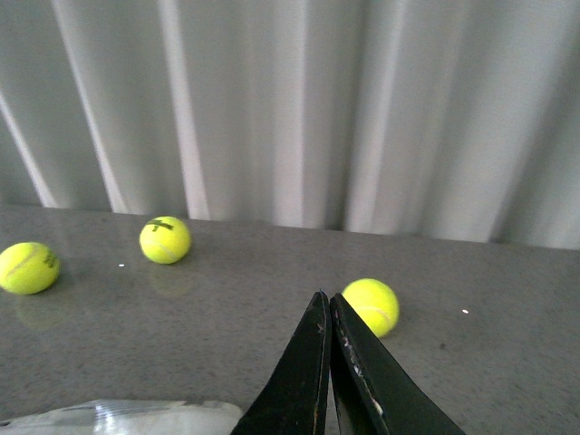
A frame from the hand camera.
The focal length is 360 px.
Depth of pixel (428, 75) from the viewer?
In camera coordinates, pixel (428, 75) has a depth of 49.3 cm.

What's the camera depth reading for pixel (53, 323)?
Pixel (53, 323) is at a depth of 43.7 cm.

How far off is pixel (12, 92) from whoever took this picture?
The estimated depth of pixel (12, 92) from the camera is 53.4 cm.

Tell me the distance from the viewpoint to pixel (250, 135).
Along the camera's viewing axis, pixel (250, 135) is 59.3 cm out.

Let me know the depth of pixel (140, 372).
Along the camera's viewing axis, pixel (140, 372) is 38.5 cm out.

what is distance of pixel (267, 20) to the camera
The scene depth at pixel (267, 20) is 48.1 cm.

